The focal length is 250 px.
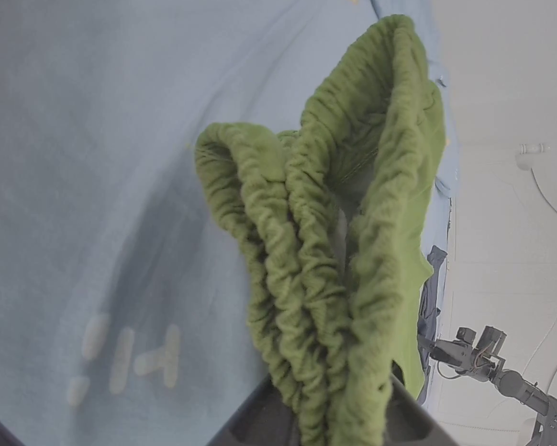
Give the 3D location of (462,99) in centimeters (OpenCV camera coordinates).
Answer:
(119.8, -84.6, 126.4)

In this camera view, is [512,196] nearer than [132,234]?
No

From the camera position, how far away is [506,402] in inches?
20.45

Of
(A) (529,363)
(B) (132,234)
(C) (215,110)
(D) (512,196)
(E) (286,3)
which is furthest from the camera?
(D) (512,196)

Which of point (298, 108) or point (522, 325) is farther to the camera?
point (522, 325)

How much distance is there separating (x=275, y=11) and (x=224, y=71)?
0.076m

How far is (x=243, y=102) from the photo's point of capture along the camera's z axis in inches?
4.89

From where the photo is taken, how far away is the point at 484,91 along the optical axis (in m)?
1.127

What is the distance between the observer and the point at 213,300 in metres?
0.112

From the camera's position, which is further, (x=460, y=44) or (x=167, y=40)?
(x=460, y=44)

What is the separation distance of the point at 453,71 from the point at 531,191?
87.6 centimetres

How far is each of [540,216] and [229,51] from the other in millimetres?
1287

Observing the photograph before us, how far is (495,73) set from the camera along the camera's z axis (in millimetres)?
985

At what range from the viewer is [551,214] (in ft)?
2.179

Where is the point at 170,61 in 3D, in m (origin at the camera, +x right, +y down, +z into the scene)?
(-0.049, -0.068, 0.093)

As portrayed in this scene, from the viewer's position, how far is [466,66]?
106.0cm

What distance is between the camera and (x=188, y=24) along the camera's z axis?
0.096 meters

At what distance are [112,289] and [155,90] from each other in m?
0.076

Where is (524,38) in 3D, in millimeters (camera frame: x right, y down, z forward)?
(1277, -1036, 716)

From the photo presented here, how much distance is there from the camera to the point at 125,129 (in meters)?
0.083

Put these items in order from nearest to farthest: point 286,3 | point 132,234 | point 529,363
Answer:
point 132,234 → point 286,3 → point 529,363

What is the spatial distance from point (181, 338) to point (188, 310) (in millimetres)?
12

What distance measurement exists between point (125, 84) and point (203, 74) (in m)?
0.038
